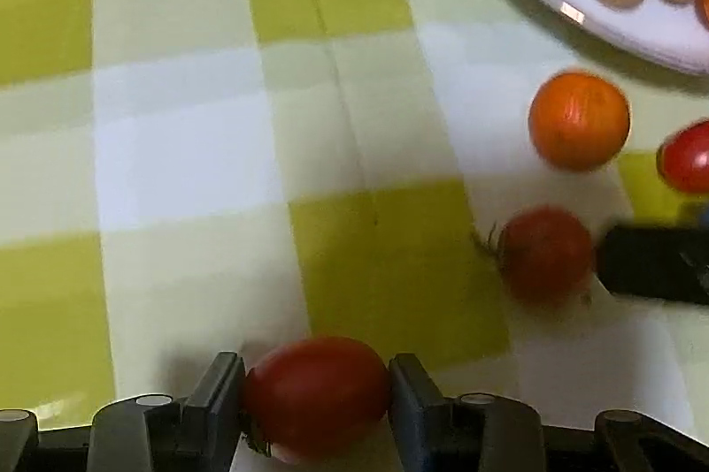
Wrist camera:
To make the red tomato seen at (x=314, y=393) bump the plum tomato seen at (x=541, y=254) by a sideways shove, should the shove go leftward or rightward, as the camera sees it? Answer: rightward
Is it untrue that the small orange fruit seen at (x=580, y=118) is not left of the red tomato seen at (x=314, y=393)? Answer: no
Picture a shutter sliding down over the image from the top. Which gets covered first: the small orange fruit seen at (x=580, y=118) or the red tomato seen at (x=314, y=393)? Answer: the small orange fruit
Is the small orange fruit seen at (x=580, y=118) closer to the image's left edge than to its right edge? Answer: no
